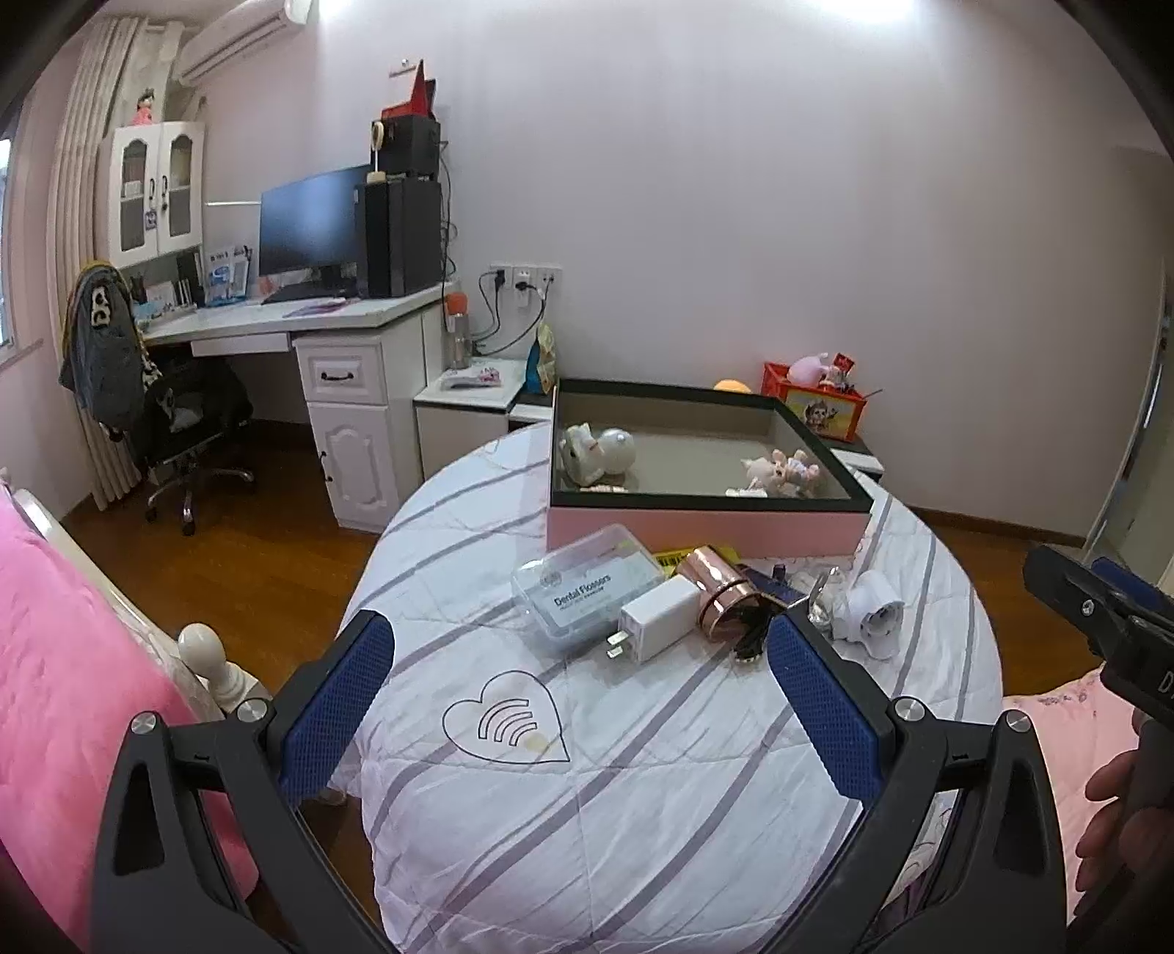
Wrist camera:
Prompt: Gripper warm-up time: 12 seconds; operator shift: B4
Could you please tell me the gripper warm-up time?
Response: The gripper warm-up time is 12 seconds.

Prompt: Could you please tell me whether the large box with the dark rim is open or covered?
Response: The large box is open at the top.

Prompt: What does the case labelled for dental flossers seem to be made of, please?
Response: Clear plastic

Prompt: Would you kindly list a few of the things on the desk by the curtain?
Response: A monitor, a keyboard and a black computer tower

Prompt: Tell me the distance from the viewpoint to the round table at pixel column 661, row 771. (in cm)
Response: Depth: 19.8 centimetres.

